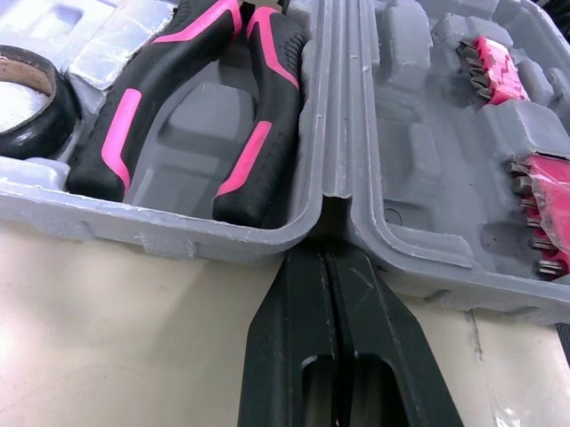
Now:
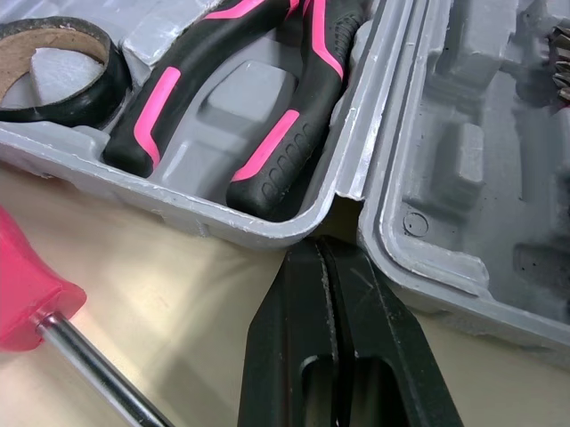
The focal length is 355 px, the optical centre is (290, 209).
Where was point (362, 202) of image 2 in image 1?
[349, 199]
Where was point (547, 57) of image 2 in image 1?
[460, 66]
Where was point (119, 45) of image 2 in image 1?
[64, 72]
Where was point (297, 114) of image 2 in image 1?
[269, 124]
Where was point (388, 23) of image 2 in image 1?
[331, 40]
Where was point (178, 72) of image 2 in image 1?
[139, 93]
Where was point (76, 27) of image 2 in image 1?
[8, 55]
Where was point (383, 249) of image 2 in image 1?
[381, 239]
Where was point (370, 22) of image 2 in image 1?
[313, 41]
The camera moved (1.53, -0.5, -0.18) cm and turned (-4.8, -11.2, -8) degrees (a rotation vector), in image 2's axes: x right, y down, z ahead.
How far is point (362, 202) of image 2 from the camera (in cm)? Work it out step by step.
Match in image 1: (349, 199)
Lens distortion: small
Corrected for the turn = (349, 199) rotated by (4.8, 11.2, 8) degrees = (427, 182)
Shift in x = 427 - 362 = 65 px
Pixels from centre = 427 - 290 = 137 px
Depth = (focal length * move right - pixels from centre * move ahead) / shift = (355 * 1.53 - 137 * (-0.18)) / 65 = (543.15 - (-24.66)) / 65 = 567.81 / 65 = 8.7 cm
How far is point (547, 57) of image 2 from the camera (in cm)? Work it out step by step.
Match in image 1: (460, 66)
Lens distortion: small
Corrected for the turn = (460, 66) rotated by (4.8, 11.2, 8) degrees = (590, 43)
Shift in x = 590 - 547 = 43 px
Pixels from centre = 590 - 290 = 300 px
Depth = (focal length * move right - pixels from centre * move ahead) / shift = (355 * 1.53 - 300 * (-0.18)) / 43 = (543.15 - (-54)) / 43 = 597.15 / 43 = 13.9 cm
